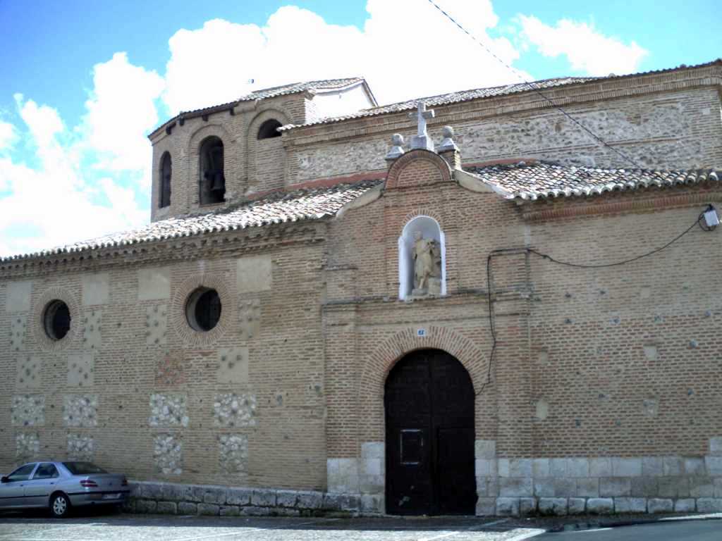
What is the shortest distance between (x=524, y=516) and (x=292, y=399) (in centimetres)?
440

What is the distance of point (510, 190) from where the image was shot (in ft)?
44.1

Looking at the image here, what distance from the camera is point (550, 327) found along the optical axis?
503 inches

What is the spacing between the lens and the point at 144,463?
15.6m

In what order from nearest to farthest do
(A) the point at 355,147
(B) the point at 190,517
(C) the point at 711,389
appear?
(C) the point at 711,389, (B) the point at 190,517, (A) the point at 355,147

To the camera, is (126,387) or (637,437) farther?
(126,387)

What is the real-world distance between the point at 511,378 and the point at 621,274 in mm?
2301

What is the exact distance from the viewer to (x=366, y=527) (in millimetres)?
11820

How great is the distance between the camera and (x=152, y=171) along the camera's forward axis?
22.2 meters

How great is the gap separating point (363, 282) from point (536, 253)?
9.71ft

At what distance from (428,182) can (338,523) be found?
569 centimetres

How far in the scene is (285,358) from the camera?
1448 cm

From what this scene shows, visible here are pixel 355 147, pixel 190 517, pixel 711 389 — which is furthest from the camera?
pixel 355 147

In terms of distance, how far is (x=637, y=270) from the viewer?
12484 millimetres

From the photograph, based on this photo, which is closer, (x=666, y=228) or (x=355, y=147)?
(x=666, y=228)

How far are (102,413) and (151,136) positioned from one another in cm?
890

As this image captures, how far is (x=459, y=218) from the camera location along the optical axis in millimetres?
13617

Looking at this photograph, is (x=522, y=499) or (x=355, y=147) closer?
(x=522, y=499)

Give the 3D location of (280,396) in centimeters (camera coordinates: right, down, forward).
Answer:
(-141, 219, 1440)

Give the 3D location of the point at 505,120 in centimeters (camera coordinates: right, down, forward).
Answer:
(289, -301, 1659)

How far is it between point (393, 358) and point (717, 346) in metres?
4.93

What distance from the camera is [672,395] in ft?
39.3

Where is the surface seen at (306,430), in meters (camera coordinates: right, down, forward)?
(-0.93, 2.73, 14.08)
